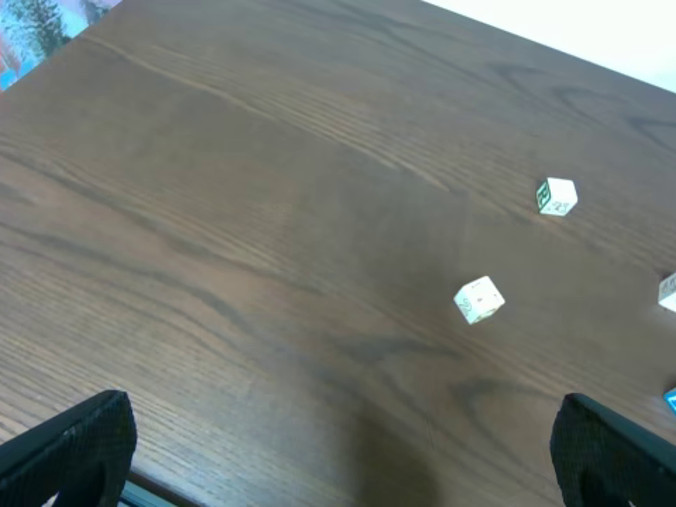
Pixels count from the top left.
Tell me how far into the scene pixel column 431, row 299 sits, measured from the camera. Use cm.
45.0 cm
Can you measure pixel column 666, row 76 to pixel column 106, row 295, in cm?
79.1 cm
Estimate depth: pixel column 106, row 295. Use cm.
41.4 cm
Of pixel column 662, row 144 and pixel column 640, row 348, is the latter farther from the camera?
No
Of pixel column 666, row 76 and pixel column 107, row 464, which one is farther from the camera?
Pixel column 666, row 76
